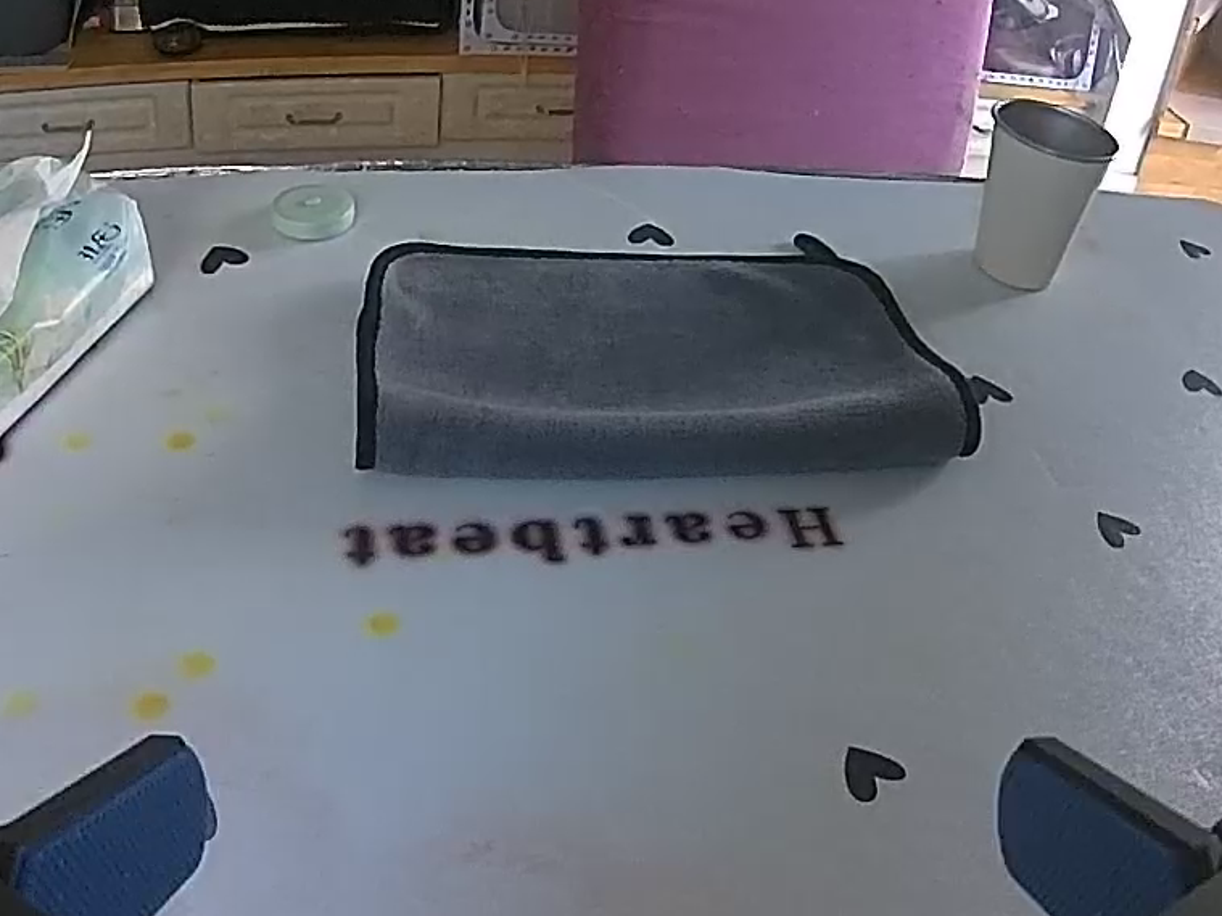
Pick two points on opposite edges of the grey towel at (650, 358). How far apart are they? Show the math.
Physical span ≈ 29.9 cm
Opposite edges: (356, 364), (939, 354)
Span in pixels = √((939 − 356)² + (364 − 354)²) = 583 px
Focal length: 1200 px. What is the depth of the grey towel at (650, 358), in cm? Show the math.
Depth = focal length × physical span ÷ span in pixels = 1200 × 29.9 ÷ 583 = 61.5 cm
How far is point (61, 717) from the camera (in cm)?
41.5
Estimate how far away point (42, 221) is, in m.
0.56
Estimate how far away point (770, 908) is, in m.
0.39
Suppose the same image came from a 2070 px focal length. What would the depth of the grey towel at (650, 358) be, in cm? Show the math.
Depth = focal length × physical span ÷ span in pixels = 2070 × 29.9 ÷ 583 = 106.2 cm
